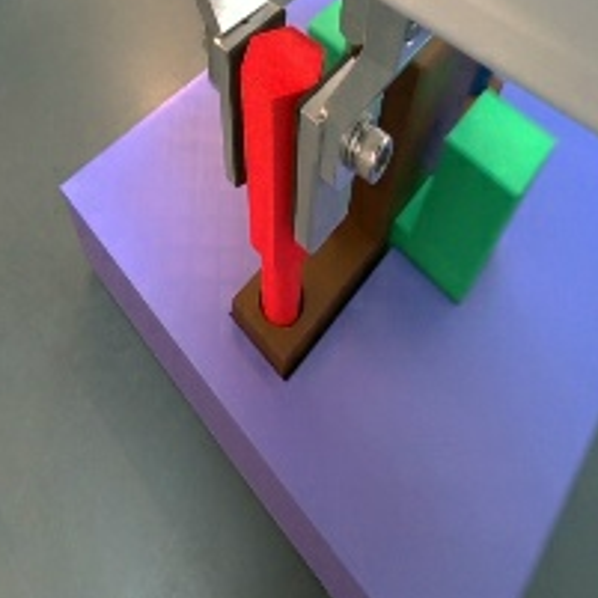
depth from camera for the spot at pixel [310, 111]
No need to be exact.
~11 centimeters

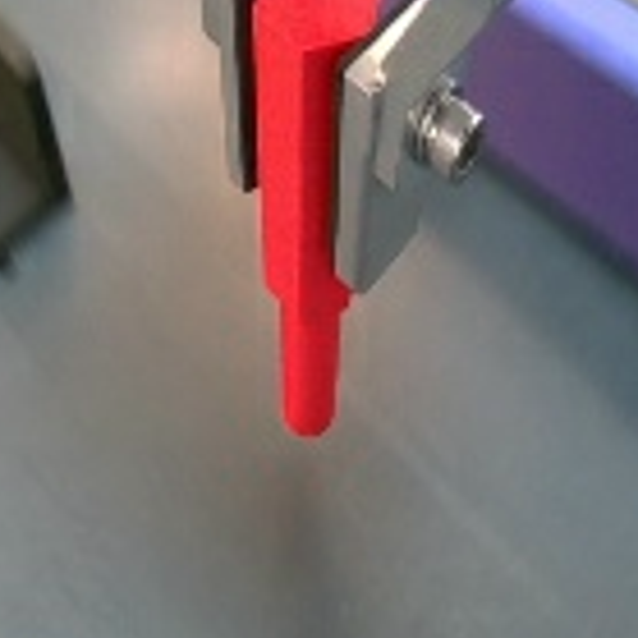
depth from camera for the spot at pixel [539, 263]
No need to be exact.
~25 centimeters

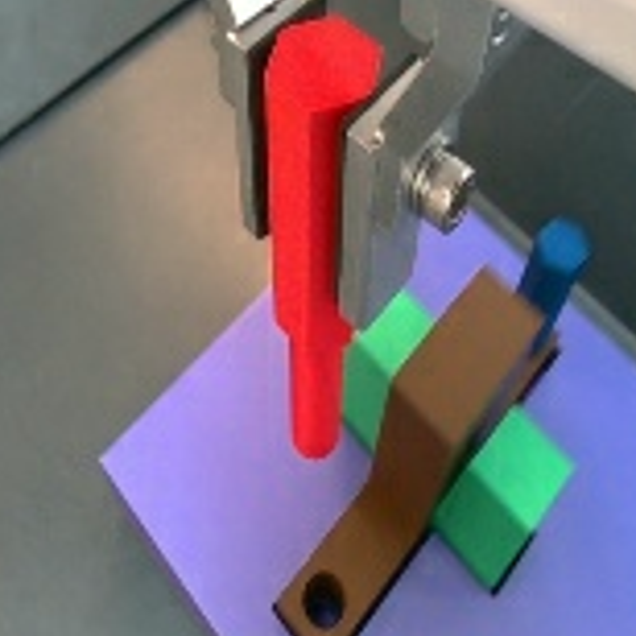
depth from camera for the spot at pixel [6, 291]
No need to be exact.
~41 centimeters

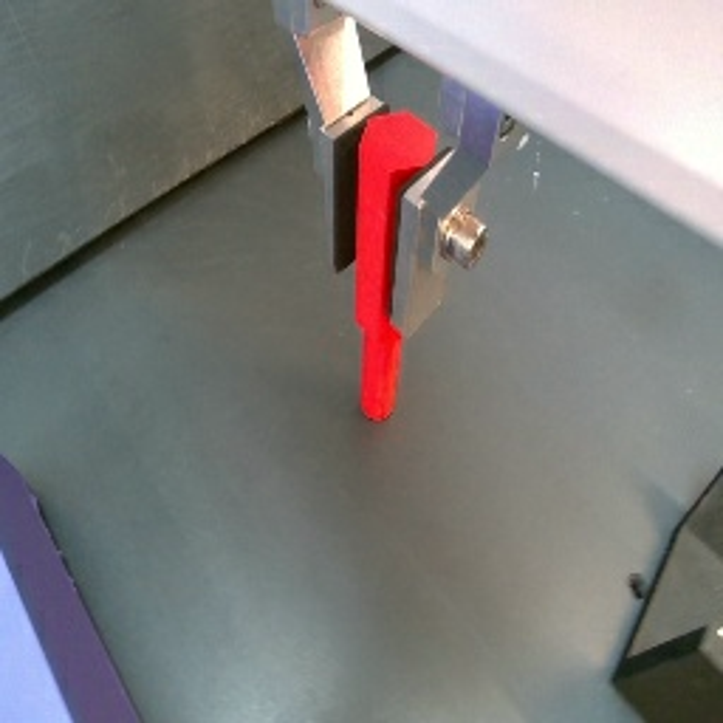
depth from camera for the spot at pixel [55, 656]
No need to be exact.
~11 centimeters

